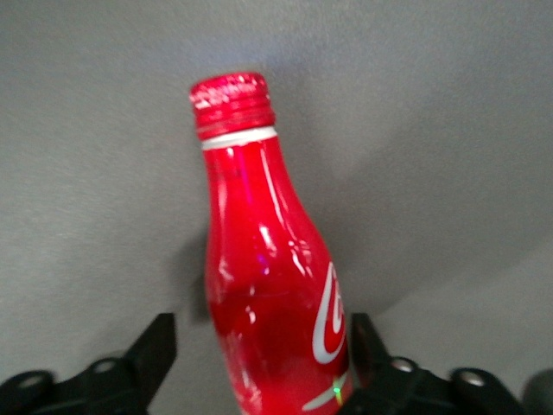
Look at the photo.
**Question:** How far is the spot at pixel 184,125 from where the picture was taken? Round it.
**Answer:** ~13 cm.

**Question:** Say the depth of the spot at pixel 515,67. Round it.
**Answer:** ~14 cm.

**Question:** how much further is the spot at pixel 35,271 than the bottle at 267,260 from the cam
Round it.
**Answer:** ~2 cm.

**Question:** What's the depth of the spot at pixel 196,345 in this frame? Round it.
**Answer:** ~15 cm.

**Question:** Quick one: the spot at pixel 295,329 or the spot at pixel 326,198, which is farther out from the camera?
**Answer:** The spot at pixel 326,198.

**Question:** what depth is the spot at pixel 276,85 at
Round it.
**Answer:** ~13 cm.

